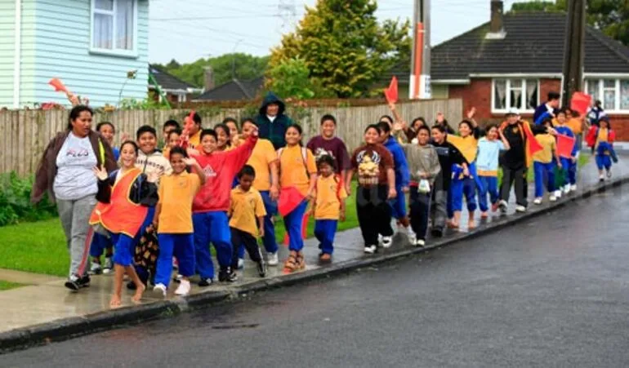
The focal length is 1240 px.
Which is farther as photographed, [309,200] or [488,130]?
[488,130]

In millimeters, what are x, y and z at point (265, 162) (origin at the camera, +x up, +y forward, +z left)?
(250, 14586, 583)

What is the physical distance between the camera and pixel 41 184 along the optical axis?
12.7 m

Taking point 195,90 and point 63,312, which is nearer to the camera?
point 63,312

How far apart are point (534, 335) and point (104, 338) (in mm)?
3525

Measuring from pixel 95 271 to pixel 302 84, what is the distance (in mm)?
26916

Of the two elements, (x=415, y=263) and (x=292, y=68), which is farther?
(x=292, y=68)

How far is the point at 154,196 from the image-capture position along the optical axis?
475 inches

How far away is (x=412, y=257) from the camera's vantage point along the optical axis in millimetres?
16141

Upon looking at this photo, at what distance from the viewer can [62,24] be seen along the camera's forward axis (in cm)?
2861

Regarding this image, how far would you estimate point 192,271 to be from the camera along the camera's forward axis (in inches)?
490

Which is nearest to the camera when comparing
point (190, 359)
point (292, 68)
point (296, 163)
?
point (190, 359)

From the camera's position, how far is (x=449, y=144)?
1814 cm

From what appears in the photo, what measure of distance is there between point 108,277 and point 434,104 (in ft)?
76.7

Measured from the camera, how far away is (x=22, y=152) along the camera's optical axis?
19.8m

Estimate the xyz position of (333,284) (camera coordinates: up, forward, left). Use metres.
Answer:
(-1.10, 13.59, -0.21)

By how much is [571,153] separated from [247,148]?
12.7 m

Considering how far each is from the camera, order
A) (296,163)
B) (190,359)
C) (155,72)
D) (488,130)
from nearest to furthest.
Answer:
1. (190,359)
2. (296,163)
3. (488,130)
4. (155,72)

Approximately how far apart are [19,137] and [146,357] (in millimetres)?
11327

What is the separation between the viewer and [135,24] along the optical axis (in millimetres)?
30781

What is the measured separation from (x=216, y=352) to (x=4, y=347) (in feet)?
5.67

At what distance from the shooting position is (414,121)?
18.9m

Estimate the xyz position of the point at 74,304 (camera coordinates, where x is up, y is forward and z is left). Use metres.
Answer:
(-1.12, 11.47, 2.22)
